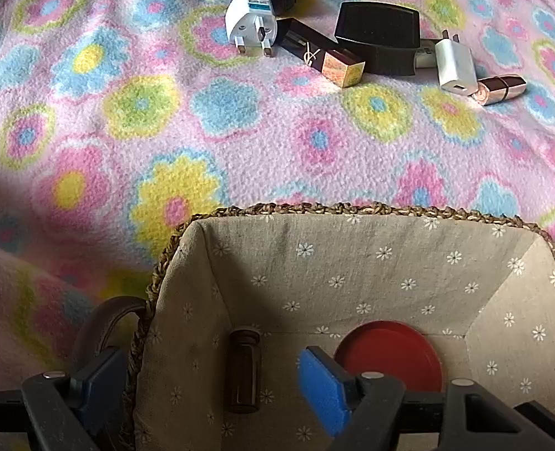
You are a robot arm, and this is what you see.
Estimate the camera's range to pixel (135, 33).
(A) 0.286 m
(B) 0.596 m
(A)
Estimate the camera's range to pixel (2, 294).
(A) 0.269 m
(B) 0.077 m
(C) 0.041 m
(D) 0.143 m
(D)
Estimate the camera's range to pixel (416, 320).
(A) 1.234 m
(B) 0.576 m
(C) 0.268 m
(C)
Estimate the camera's range to pixel (337, 80).
(A) 0.035 m
(B) 0.280 m
(C) 0.141 m
(D) 0.071 m
(B)
